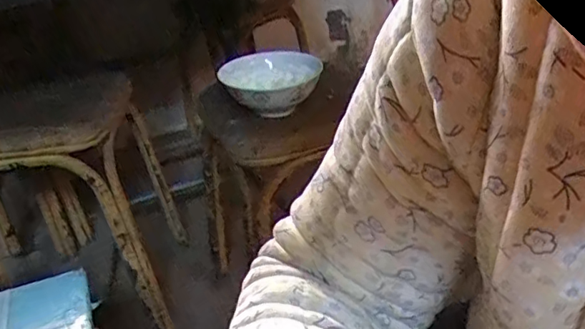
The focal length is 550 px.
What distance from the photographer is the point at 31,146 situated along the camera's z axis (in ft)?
2.976

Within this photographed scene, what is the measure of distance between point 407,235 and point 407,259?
0.020 meters

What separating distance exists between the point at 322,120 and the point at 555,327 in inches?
24.37

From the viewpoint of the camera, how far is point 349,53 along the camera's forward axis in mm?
1899

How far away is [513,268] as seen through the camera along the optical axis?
9.50 inches

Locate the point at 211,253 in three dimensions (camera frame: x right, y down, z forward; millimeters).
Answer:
(-171, 187, 1157)

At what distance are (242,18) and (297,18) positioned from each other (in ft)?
0.941

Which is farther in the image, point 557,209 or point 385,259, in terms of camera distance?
point 385,259

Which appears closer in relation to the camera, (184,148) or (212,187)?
(212,187)

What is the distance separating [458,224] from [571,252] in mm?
75

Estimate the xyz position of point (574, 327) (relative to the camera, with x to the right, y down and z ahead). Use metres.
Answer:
(0.125, 0.072, 0.244)

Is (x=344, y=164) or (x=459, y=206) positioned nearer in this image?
(x=459, y=206)

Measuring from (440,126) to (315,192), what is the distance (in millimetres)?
114

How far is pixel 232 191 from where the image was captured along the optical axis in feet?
3.679

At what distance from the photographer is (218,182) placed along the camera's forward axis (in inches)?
42.24

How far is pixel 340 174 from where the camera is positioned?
333 millimetres

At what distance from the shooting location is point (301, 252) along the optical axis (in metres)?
0.362

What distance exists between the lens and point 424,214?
30.1cm

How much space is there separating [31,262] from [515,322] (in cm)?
152.3

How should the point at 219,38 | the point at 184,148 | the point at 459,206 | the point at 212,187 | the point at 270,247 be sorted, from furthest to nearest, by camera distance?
the point at 184,148
the point at 219,38
the point at 212,187
the point at 270,247
the point at 459,206

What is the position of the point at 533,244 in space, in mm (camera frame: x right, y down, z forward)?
(100, 33, 228)

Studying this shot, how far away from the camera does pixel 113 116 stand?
3.237 ft

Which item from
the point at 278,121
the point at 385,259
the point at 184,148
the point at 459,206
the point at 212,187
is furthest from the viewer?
the point at 184,148
